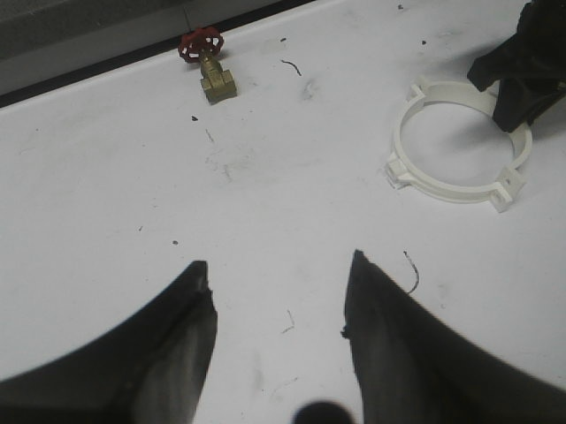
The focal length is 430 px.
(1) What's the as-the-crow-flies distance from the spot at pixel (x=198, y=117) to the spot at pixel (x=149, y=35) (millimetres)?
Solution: 126 millimetres
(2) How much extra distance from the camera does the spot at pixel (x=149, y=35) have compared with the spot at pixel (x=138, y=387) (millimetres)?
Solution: 437 millimetres
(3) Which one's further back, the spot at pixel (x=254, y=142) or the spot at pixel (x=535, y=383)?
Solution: the spot at pixel (x=254, y=142)
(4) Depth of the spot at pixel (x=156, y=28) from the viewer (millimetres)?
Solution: 497 millimetres
